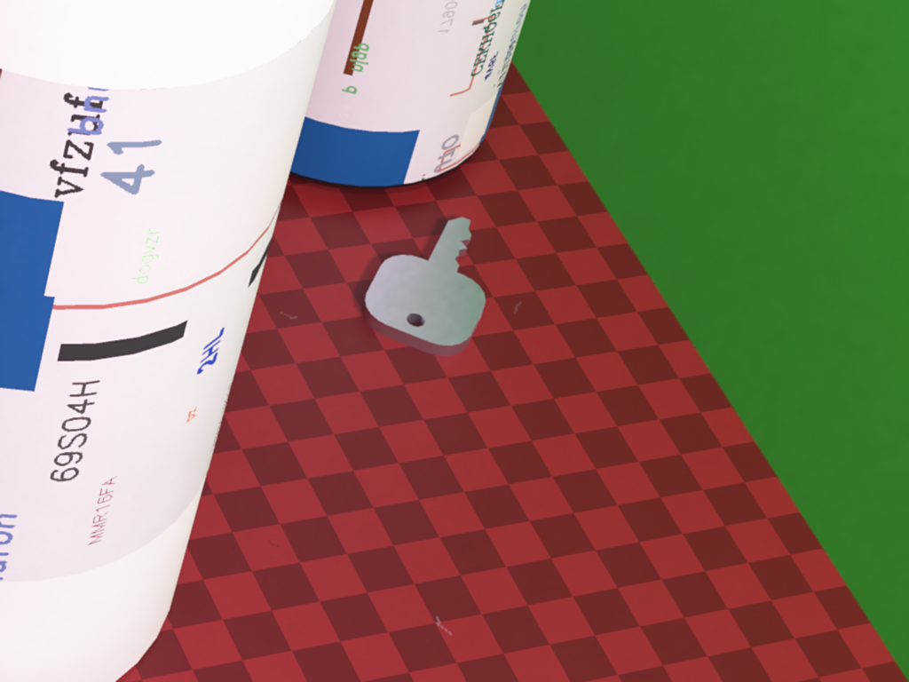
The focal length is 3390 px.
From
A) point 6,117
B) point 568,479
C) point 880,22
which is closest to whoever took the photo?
point 6,117

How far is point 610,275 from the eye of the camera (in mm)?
756

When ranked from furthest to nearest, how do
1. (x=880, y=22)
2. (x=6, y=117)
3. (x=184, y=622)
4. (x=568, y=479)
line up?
(x=880, y=22) → (x=568, y=479) → (x=184, y=622) → (x=6, y=117)

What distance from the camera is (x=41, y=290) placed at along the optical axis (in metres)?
0.547

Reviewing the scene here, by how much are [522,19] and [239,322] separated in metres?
0.180

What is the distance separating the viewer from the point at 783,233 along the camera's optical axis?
3.213ft

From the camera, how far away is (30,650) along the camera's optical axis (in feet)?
2.009

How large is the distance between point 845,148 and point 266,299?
270 mm

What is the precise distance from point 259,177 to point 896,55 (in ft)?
1.295

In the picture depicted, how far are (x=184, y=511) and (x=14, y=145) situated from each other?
0.113m

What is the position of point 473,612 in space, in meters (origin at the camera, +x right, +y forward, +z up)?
(0.004, 0.674, -0.054)

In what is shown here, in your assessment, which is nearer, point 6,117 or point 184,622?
point 6,117

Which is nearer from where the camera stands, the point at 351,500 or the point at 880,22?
the point at 351,500

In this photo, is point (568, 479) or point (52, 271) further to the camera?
point (568, 479)

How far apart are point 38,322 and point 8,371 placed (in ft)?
0.040

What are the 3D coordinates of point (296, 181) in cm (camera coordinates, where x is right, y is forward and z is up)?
(-3.5, 75.4, 3.5)

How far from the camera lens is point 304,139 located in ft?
2.432

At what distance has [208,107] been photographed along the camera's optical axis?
530 mm

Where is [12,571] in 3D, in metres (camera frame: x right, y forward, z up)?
(-0.077, 0.595, -0.040)

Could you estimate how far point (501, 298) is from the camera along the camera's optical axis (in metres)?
0.742

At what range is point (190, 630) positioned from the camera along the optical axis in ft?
2.142

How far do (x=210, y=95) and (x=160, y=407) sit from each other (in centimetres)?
7.3

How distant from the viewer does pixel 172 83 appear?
1.714ft
